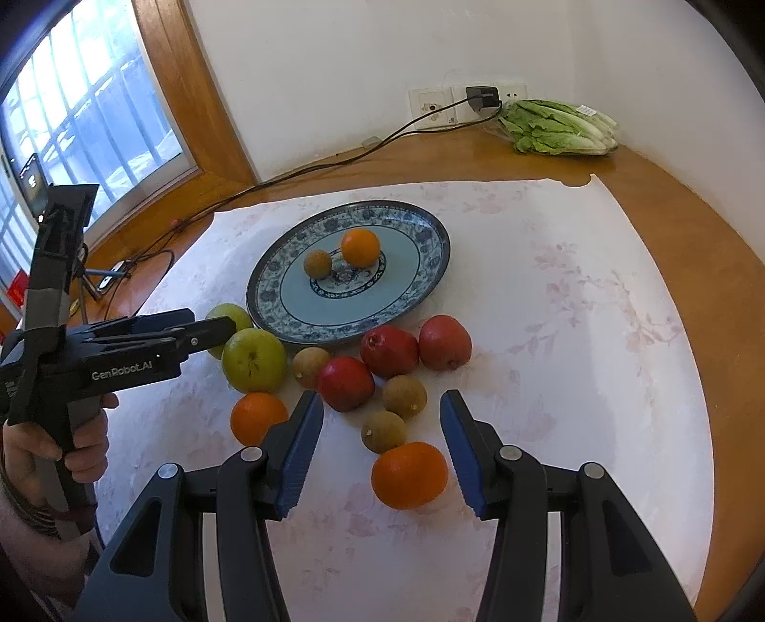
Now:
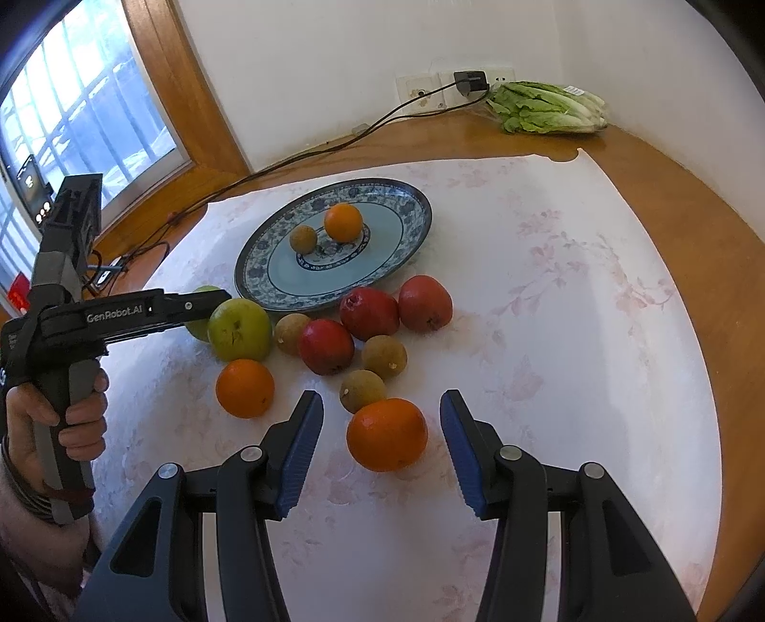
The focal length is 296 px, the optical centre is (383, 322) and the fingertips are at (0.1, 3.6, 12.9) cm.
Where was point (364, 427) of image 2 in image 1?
[390, 471]
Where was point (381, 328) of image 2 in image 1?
[401, 368]
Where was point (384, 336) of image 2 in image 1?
[405, 377]
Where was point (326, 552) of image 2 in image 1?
[346, 580]
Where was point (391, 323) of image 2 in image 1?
[411, 362]
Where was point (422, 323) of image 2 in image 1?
[442, 363]
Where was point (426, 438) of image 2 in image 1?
[446, 479]
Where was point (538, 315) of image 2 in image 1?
[552, 354]
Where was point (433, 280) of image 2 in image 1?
[454, 320]
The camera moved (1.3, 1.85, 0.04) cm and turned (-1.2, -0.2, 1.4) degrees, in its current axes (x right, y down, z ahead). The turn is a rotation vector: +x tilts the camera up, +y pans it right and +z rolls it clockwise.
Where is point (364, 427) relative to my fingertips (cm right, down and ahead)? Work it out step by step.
Match in image 1: (390, 471)
Lens distortion: too large to triangulate
Depth by eye ≈ 11.8 cm
Right of the camera ≈ -0.8 cm
Down from the camera ≈ 4.4 cm
From the fingertips = (right, down, depth) - fingertips = (-0.8, 4.4, 11.8) - (0.1, 3.6, 12.9) = (-0.9, 0.8, -1.1) cm
Is that point where the fingertips would close? yes
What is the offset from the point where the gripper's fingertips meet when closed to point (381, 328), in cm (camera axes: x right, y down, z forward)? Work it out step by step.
Match in image 1: (401, 368)
Lens distortion: small
With the camera's turn undone = (401, 368) rotated by (1.2, 0.2, -1.4) degrees = (403, 361)
Disparity in y = 361 - 328 = 33 px
Pixels from centre = 361 - 322 = 39 px
Depth = (focal length · move down - pixels from centre · move ahead) / disparity = (296 · 1.85 - 39 · 0.04) / 33 = (547.6 - 1.56) / 33 = 546.04 / 33 = 16.5 cm
Right of the camera = (x - centre x) · depth / focal length = (381 - 383) · 16.5 / 296 = -0.1 cm
Down from the camera = (y - centre y) · depth / focal length = (328 - 322) · 16.5 / 296 = 0.3 cm
From the fingertips = (right, down, depth) - fingertips = (-0.1, 0.3, 16.5) - (0.1, 3.6, 12.9) = (-0.2, -3.3, 3.6) cm
Is that point where the fingertips would close? no
